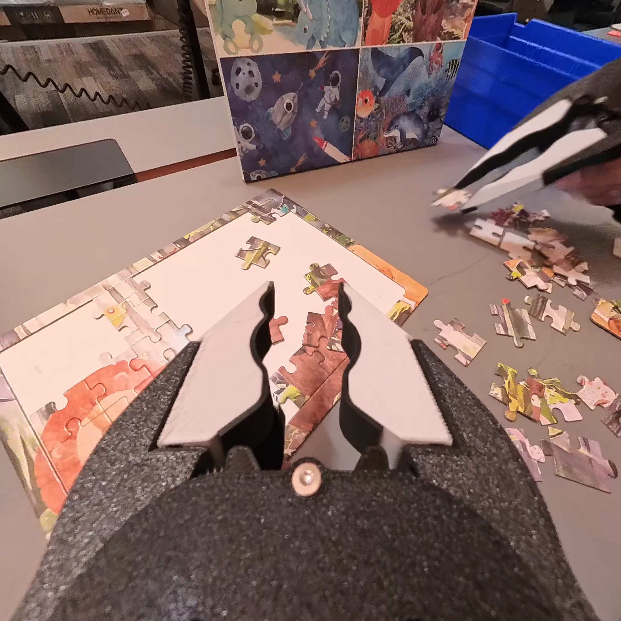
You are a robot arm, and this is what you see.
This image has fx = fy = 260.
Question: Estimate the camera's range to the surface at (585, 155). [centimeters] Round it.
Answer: Approximately 20 cm.

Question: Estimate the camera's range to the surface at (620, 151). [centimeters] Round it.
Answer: Approximately 19 cm.

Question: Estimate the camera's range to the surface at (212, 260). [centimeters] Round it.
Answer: Approximately 25 cm.

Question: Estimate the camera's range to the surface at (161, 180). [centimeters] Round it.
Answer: Approximately 31 cm.

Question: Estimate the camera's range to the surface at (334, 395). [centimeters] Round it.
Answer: Approximately 19 cm.

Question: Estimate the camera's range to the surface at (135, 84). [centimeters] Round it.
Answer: Approximately 196 cm.

